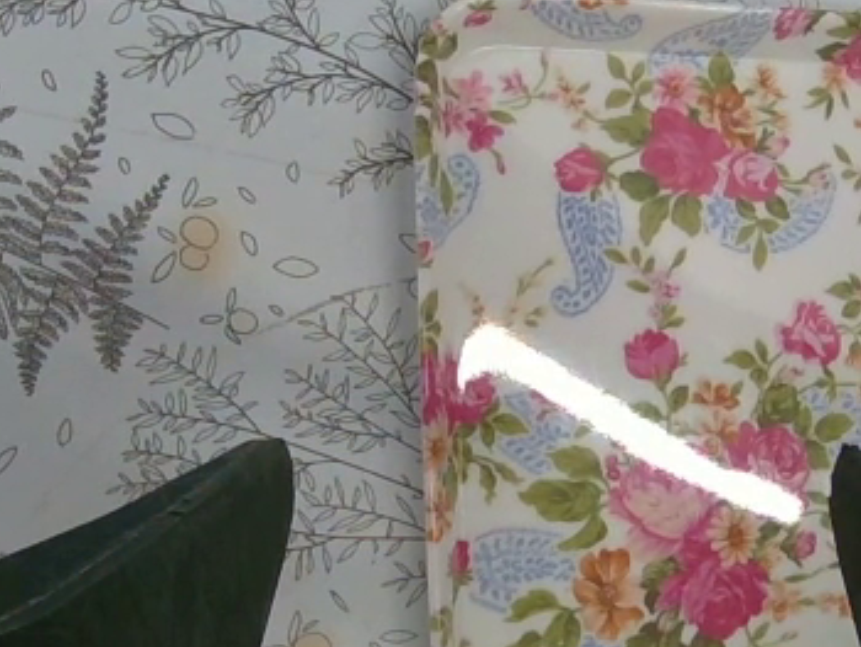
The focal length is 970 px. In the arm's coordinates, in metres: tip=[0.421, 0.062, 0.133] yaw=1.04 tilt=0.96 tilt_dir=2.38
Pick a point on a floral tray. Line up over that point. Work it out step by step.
Floral tray: at (734, 244)
Going straight down, the gripper lands at: (449, 443)
Error right in the picture ≈ 0.082 m
Error up in the picture ≈ 0.055 m
Picture right, in the arm's axes = (cos(yaw), sin(yaw)) = (cos(1.04), sin(1.04)) = (0.506, 0.862)
Picture up, in the arm's axes = (-sin(yaw), cos(yaw)) = (-0.862, 0.506)
Move = error right * picture right + error up * picture up = 0.082 * (0.506, 0.862) + 0.055 * (-0.862, 0.506) = (-0.006, 0.099) m
Goal = tip + move = (0.421, 0.062) + (-0.006, 0.099) = (0.415, 0.161) m
Length of the move = sqrt((-0.006)^2 + 0.099^2) = 0.099 m
Already lined up (within 0.02 m)? 0.099 >= 0.02, so no
